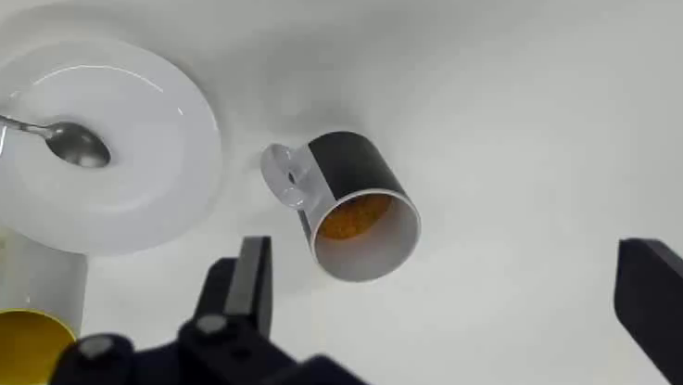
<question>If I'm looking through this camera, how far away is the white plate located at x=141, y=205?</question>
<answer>53.1 centimetres</answer>
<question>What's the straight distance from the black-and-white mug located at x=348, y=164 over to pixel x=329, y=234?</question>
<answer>7.7 centimetres</answer>
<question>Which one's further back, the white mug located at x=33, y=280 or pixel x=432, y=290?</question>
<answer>pixel x=432, y=290</answer>
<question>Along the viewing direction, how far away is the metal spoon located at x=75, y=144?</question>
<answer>47.9 centimetres</answer>
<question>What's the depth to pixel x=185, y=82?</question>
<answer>46.9 centimetres</answer>
